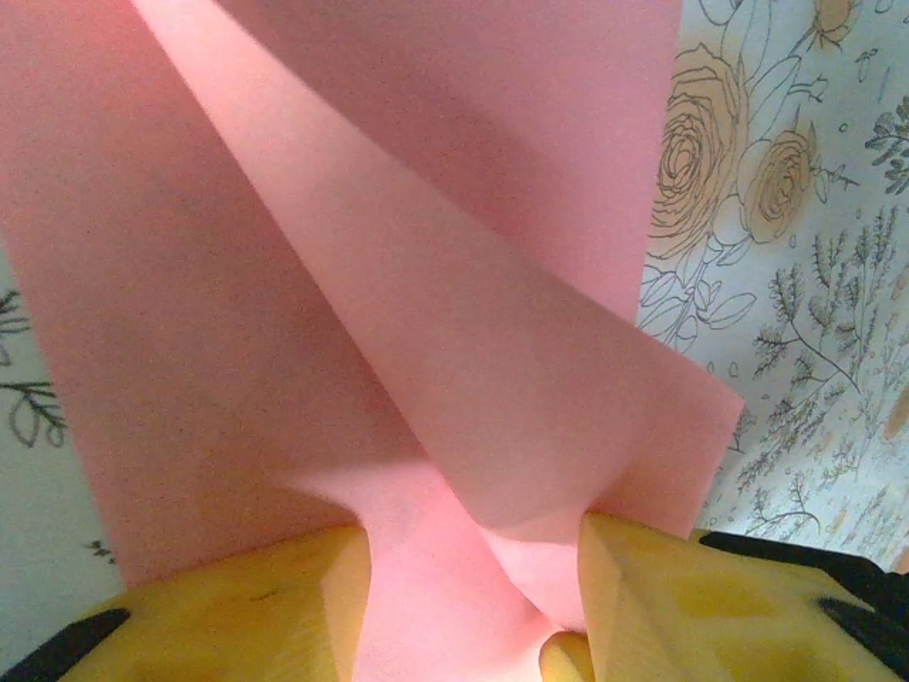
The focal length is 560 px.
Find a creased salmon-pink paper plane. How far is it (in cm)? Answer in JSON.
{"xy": [343, 230], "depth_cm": 6.9}
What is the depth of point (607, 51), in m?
0.086
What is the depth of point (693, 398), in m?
0.106
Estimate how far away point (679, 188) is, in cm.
10.9
